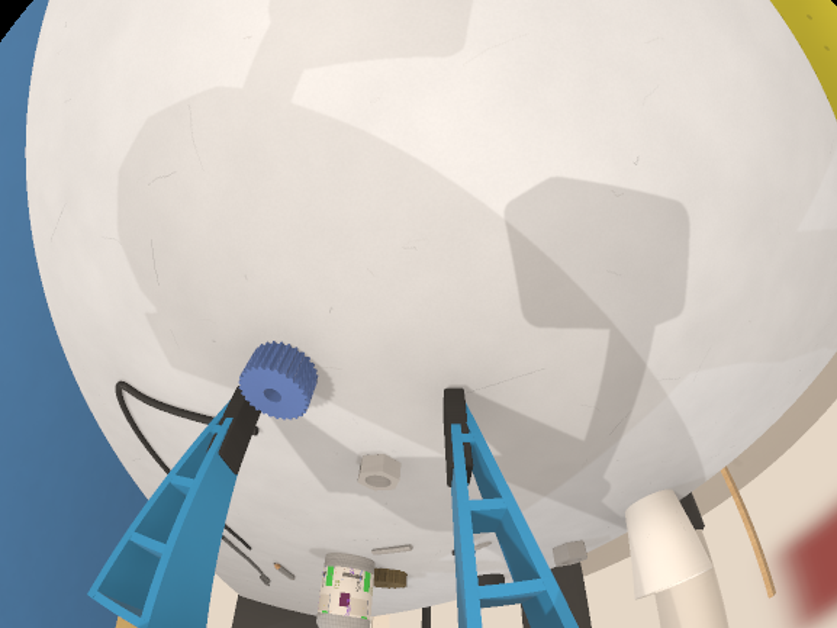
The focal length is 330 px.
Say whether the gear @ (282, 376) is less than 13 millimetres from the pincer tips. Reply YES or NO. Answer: NO
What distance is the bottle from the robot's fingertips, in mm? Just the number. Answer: 248
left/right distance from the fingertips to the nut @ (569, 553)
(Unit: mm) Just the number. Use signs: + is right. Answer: 163
